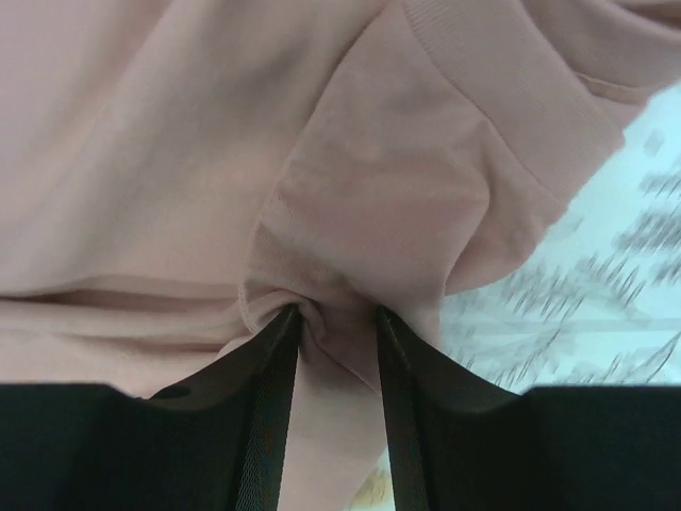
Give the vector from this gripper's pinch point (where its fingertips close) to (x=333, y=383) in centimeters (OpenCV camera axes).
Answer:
(-0.1, 2.7, 0.6)

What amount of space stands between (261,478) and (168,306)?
10.3cm

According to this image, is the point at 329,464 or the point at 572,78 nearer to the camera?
the point at 572,78

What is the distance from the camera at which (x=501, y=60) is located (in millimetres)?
113

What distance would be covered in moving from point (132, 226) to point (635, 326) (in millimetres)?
181

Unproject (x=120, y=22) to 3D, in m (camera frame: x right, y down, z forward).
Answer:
(-0.068, -0.074, 0.128)

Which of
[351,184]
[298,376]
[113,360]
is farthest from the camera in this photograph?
[113,360]

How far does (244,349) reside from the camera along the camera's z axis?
0.101 m

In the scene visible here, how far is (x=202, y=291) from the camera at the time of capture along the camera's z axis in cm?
15.7

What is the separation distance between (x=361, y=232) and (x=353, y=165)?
21mm

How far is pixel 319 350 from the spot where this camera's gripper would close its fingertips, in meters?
0.015

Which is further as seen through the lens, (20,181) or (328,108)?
(20,181)

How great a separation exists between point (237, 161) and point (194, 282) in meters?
0.049

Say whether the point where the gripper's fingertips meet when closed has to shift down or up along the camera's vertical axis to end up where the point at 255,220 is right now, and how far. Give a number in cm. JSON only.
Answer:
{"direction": "up", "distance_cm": 3.3}

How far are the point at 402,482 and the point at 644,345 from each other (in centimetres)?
11.1

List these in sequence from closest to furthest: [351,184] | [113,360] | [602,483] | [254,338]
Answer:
[602,483] < [254,338] < [351,184] < [113,360]

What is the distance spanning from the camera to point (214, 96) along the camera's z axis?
129 mm

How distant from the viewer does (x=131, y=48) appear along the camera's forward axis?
131 mm

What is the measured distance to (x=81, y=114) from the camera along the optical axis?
14.5cm

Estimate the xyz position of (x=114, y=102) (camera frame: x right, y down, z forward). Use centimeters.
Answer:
(-7.3, -5.1, 13.3)

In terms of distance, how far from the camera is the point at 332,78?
0.123 m

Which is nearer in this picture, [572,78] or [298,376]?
[572,78]

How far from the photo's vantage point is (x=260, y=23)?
119 millimetres

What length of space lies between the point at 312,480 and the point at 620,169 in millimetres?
170

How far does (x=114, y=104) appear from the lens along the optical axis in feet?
0.439

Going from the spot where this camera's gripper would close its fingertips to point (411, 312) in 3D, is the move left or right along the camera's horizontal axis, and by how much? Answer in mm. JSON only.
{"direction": "right", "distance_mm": 24}

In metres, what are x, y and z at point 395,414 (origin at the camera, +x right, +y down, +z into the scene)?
(0.012, 0.035, 0.096)
